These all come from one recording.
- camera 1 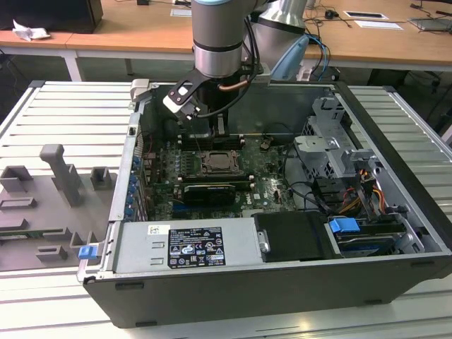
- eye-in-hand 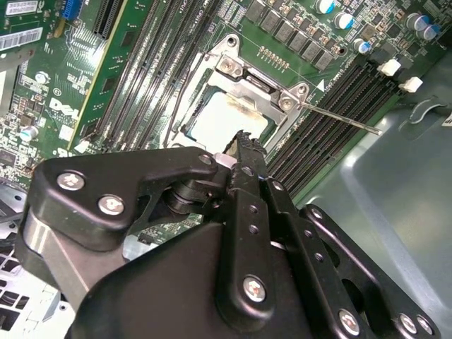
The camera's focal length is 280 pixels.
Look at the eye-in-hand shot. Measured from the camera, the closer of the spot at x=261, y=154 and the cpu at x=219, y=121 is the spot at x=261, y=154.
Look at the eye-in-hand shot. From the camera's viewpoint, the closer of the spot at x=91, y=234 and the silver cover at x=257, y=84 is the spot at x=91, y=234.
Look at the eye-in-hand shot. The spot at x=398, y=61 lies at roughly 17.1cm from the camera.
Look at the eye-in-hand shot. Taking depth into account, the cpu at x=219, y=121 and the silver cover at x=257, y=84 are 3.5cm apart.
